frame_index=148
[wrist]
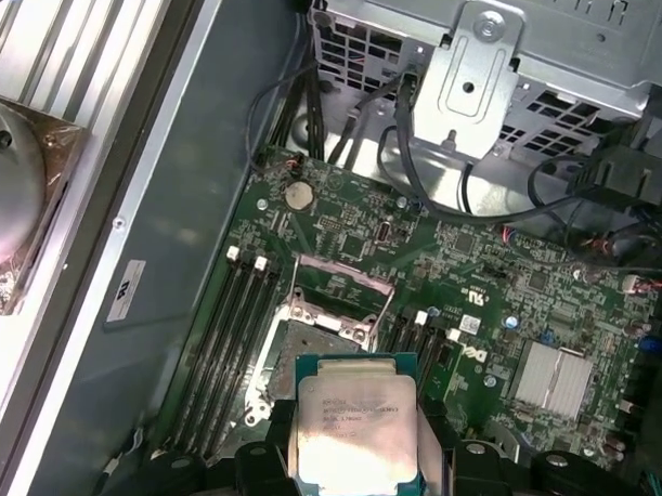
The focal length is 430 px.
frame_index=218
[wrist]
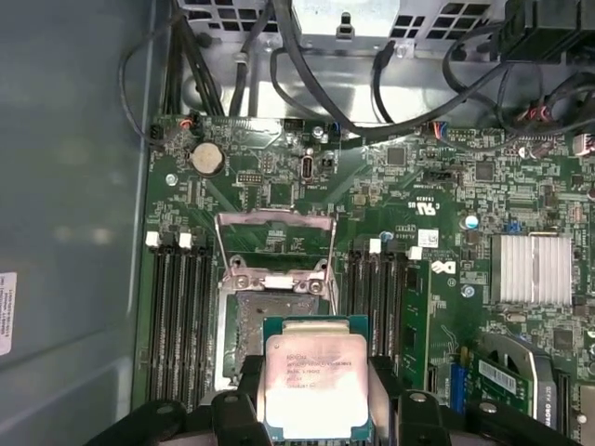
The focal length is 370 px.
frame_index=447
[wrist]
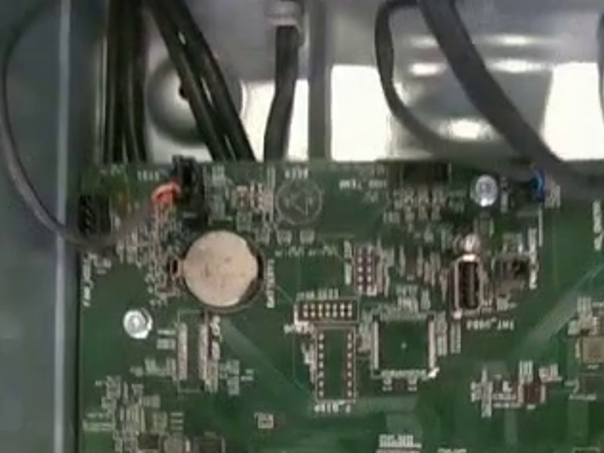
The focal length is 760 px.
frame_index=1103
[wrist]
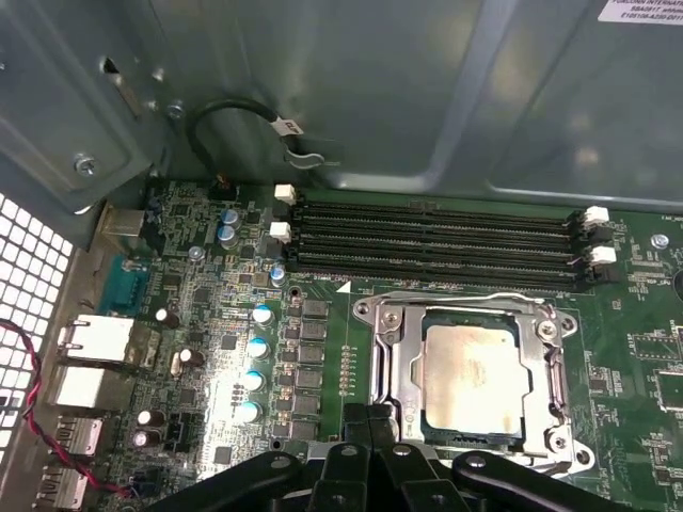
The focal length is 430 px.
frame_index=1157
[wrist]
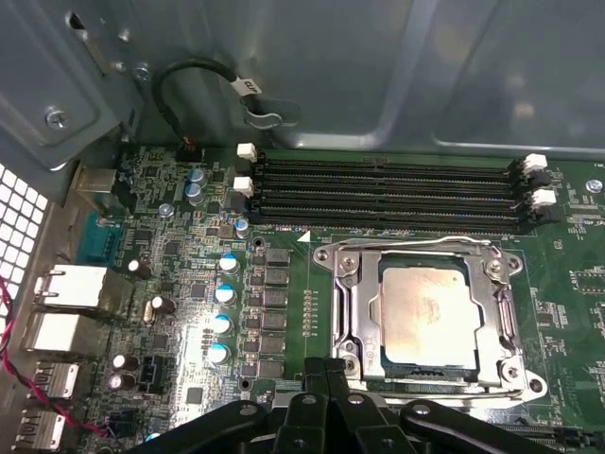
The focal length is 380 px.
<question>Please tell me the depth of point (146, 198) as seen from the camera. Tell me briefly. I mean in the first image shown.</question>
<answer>Approximately 16.9 centimeters.</answer>
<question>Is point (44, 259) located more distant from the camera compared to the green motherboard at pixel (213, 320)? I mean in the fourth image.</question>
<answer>No.</answer>
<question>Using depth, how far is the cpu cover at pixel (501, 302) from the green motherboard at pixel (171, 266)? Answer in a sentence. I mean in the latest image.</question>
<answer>I'd say 15.6 centimeters.</answer>
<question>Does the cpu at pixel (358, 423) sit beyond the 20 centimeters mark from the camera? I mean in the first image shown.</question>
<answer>No.</answer>
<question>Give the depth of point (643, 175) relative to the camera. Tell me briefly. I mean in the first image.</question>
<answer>Roughly 23.3 centimeters from the viewpoint.</answer>
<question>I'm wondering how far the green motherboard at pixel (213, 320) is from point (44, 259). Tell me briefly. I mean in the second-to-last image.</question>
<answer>~7.0 centimeters</answer>
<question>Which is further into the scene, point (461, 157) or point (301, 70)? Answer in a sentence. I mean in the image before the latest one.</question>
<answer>My answer is point (461, 157).</answer>
